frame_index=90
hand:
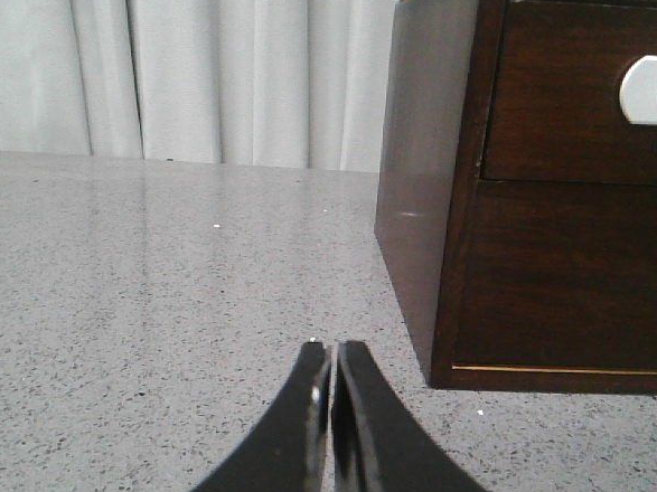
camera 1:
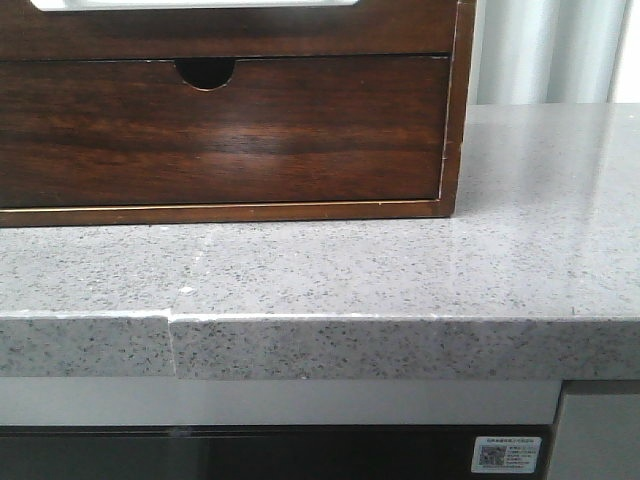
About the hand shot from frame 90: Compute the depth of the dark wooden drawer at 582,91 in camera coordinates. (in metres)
0.247 metres
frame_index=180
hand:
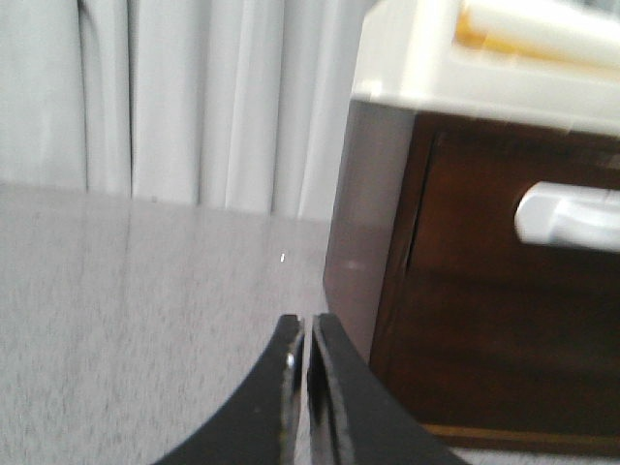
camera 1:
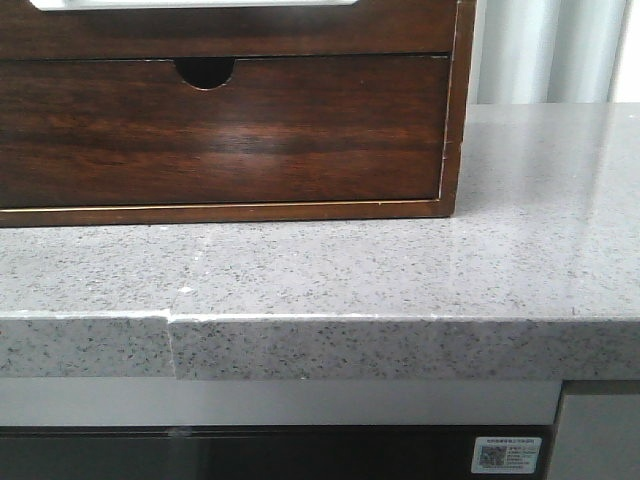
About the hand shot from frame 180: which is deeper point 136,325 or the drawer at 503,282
point 136,325
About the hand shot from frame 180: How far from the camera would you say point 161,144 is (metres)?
0.754 metres
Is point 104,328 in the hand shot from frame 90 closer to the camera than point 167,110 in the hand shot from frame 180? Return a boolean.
true
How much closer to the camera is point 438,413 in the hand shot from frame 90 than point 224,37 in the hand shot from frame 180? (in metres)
0.433 metres
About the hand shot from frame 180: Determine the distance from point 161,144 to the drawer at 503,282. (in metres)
0.600 metres
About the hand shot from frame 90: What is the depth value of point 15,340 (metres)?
0.326 metres
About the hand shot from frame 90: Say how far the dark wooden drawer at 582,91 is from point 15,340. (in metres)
0.330 metres
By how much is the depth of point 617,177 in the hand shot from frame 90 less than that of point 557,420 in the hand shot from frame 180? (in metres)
0.058 metres
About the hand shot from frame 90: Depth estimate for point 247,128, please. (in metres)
0.755 metres
